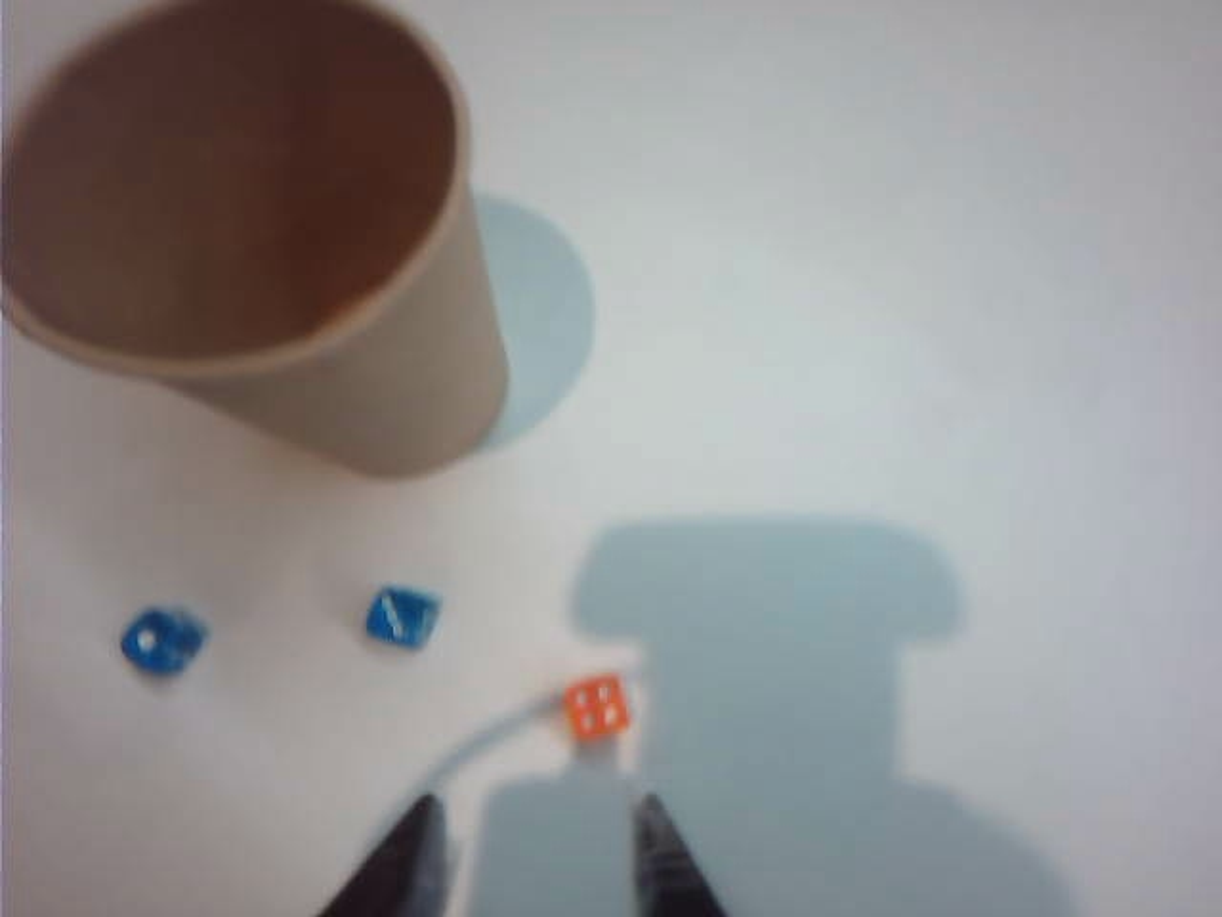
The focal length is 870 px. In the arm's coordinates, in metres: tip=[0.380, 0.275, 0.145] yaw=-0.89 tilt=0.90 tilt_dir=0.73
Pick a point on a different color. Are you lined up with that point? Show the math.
Different color: at (598, 711)
Where the gripper would land, going straight down: (610, 785)
Error right in the image ≈ -0.002 m
Error up in the image ≈ 0.015 m
Image right, in the arm's axes = (cos(yaw), sin(yaw)) = (cos(-0.89), sin(-0.89)) = (0.629, -0.777)
Image up, in the arm's axes = (-sin(yaw), cos(yaw)) = (0.777, 0.629)
Move = error right × image right + error up × image up = -0.002 × (0.629, -0.777) + 0.015 × (0.777, 0.629) = (0.010, 0.011) m
Target = tip + move = (0.380, 0.275) + (0.010, 0.011) = (0.390, 0.286) m
Distance to move = √(0.010² + 0.011²) = 0.015 m
Lined up (within 0.02 m)? 0.015 < 0.02, so yes
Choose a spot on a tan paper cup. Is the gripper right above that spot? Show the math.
Tan paper cup: at (268, 249)
Where the gripper would land, going straight down: (610, 785)
Error right in the image ≈ -0.077 m
Error up in the image ≈ 0.111 m
Image right, in the arm's axes = (cos(yaw), sin(yaw)) = (cos(-0.89), sin(-0.89)) = (0.629, -0.777)
Image up, in the arm's axes = (-sin(yaw), cos(yaw)) = (0.777, 0.629)
Move = error right × image right + error up × image up = -0.077 × (0.629, -0.777) + 0.111 × (0.777, 0.629) = (0.038, 0.130) m
Target = tip + move = (0.380, 0.275) + (0.038, 0.130) = (0.418, 0.405) m
Distance to move = √(0.038² + 0.130²) = 0.135 m
Lined up (within 0.02 m)? 0.135 ≥ 0.02, so no
